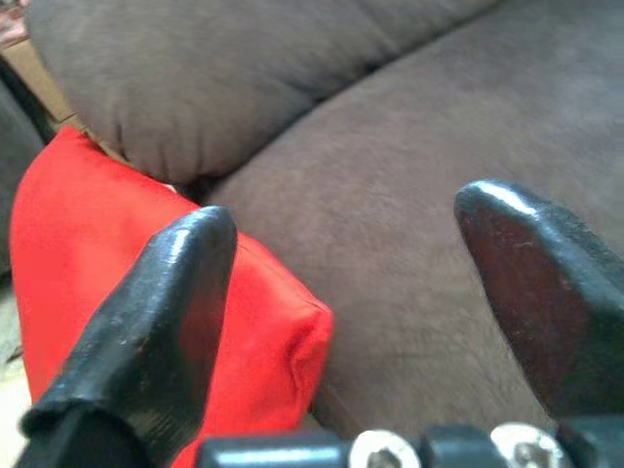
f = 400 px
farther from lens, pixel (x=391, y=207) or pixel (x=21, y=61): pixel (x=21, y=61)
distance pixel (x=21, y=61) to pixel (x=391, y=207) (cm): 97.6
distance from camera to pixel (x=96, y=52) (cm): 28.8
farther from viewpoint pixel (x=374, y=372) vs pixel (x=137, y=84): pixel (x=137, y=84)
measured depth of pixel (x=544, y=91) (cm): 26.4
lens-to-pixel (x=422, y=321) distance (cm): 19.1
